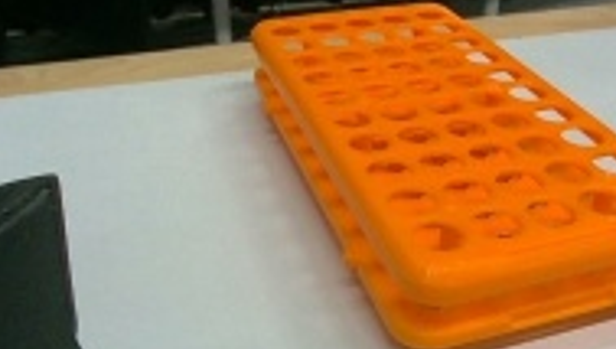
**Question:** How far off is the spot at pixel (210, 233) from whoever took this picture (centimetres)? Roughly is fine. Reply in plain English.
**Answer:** In camera coordinates, the spot at pixel (210, 233) has a depth of 33cm.

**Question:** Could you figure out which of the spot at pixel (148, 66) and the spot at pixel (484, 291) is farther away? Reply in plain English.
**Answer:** Between the spot at pixel (148, 66) and the spot at pixel (484, 291), the more distant from the lens is the spot at pixel (148, 66).

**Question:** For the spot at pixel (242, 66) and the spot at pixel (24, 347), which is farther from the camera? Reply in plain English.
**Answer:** Comparing how far the spot at pixel (242, 66) and the spot at pixel (24, 347) are from the camera, the farther is the spot at pixel (242, 66).

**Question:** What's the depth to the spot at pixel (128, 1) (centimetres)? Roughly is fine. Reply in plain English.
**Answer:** The spot at pixel (128, 1) has a depth from the camera of 169cm.

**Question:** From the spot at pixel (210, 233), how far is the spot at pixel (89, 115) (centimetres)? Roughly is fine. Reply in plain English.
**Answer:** In the real scene, the spot at pixel (210, 233) and the spot at pixel (89, 115) are separated by 14cm, point to point.

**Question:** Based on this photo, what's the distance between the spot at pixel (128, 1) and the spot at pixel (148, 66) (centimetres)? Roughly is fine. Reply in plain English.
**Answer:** The distance separating the spot at pixel (128, 1) and the spot at pixel (148, 66) is roughly 125cm.

